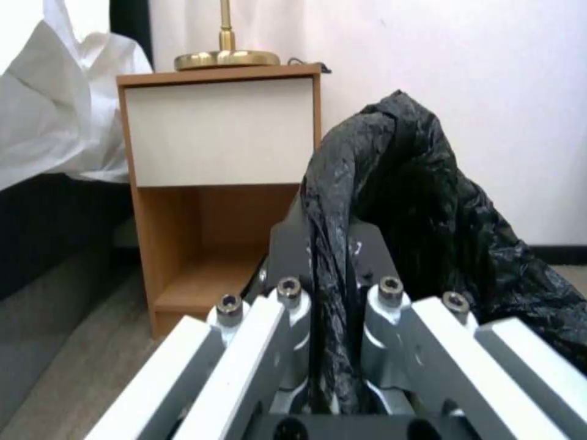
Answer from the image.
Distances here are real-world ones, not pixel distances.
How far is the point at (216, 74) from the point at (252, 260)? ~41.4 cm
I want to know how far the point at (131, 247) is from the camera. ~97.7 cm
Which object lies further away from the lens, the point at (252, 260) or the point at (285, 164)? the point at (252, 260)
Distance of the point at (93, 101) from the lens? ~61.1 cm
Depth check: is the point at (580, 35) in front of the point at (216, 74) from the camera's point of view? no
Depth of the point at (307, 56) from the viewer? ~81.9 cm
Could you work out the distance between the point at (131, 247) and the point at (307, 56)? ~71.7 cm
